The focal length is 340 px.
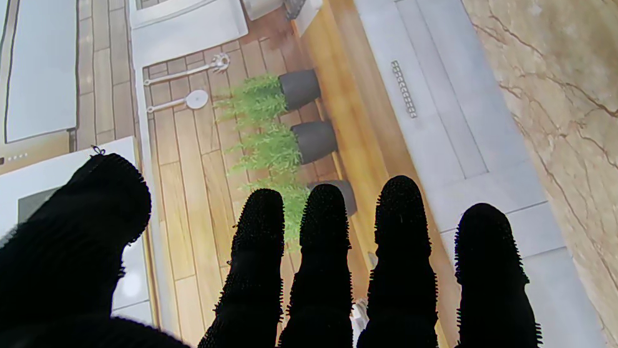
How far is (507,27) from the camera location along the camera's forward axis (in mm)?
322

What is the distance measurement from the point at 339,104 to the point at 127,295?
343mm

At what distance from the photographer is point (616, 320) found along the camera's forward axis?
0.287 meters

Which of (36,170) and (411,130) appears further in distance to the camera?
(36,170)

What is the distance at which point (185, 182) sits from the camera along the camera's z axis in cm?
43.5

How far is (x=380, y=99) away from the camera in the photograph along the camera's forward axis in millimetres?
436

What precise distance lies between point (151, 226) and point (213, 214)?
0.258 feet

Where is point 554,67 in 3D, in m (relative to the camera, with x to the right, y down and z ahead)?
(0.199, -0.086, 0.270)

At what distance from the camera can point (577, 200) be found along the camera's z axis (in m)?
0.295

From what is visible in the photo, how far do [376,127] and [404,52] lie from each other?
0.106m

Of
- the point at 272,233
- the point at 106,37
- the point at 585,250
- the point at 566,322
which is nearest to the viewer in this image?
the point at 272,233

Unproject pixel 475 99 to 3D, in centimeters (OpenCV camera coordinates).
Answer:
(20.0, -9.0, 40.3)

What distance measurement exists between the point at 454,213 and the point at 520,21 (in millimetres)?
202

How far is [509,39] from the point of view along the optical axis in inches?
12.83

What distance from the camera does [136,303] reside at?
1.292ft

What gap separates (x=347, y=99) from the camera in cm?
44.4

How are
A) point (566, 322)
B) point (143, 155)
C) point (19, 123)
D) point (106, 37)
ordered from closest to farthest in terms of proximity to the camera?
1. point (566, 322)
2. point (143, 155)
3. point (19, 123)
4. point (106, 37)

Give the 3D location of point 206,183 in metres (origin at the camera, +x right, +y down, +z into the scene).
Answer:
(-0.128, 0.012, 0.432)

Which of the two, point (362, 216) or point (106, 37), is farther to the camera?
point (106, 37)

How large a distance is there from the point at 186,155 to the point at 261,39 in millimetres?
195

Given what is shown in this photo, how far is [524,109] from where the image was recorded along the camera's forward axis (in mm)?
340

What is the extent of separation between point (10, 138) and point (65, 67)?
5.01 inches
